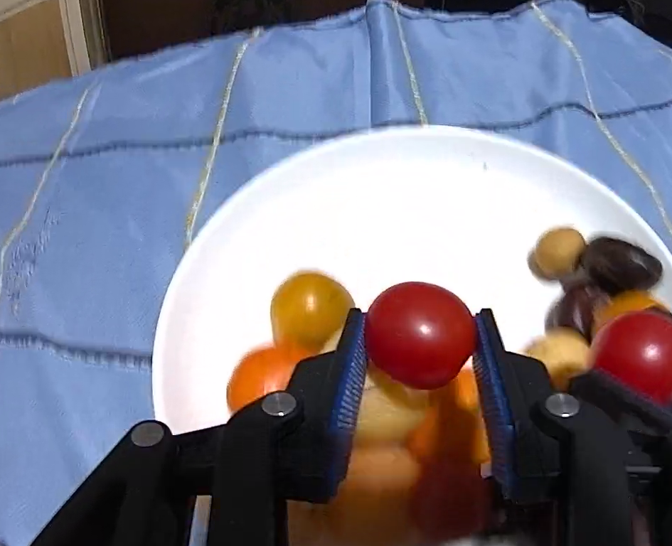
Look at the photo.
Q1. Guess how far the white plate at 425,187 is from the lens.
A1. approx. 24.2 cm

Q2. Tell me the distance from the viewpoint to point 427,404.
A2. approx. 15.0 cm

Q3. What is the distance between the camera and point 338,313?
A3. approx. 18.3 cm

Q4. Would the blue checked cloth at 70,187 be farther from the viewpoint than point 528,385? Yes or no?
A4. yes

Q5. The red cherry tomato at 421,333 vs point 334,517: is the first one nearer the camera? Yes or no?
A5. yes

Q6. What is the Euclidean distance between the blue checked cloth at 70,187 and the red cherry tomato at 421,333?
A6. approx. 30.0 cm

